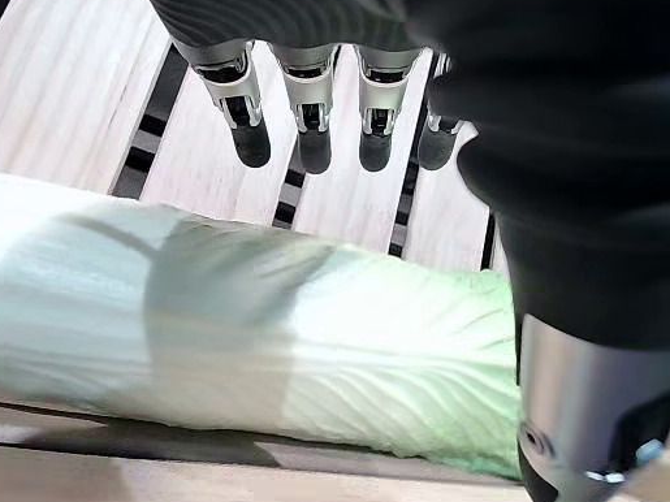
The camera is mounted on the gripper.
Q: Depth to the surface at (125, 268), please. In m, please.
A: 0.115
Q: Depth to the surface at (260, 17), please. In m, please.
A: 0.082
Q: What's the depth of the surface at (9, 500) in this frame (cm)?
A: 7.0
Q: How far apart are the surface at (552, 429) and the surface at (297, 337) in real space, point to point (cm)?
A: 7.6
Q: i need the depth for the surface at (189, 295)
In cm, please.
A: 11.7
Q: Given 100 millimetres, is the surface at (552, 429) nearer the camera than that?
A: Yep
